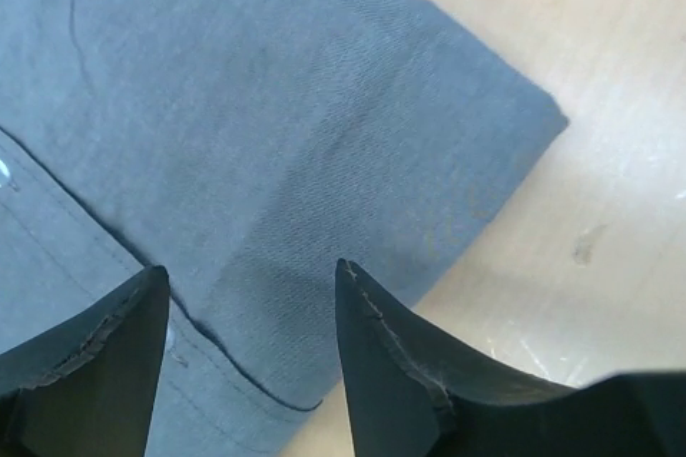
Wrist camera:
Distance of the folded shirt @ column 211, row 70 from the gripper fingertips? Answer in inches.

3.0

